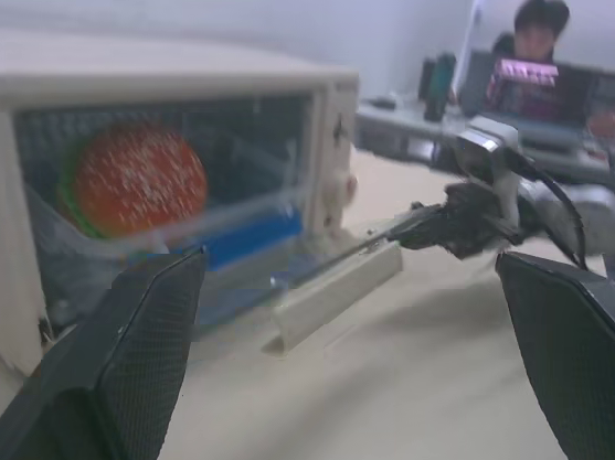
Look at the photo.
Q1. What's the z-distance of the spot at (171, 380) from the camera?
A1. roughly 7.8cm

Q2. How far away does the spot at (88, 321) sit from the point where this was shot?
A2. roughly 6.6cm

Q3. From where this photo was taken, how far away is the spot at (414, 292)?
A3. roughly 40.3cm

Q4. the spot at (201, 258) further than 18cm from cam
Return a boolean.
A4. false

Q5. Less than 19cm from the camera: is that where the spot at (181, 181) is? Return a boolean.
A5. false

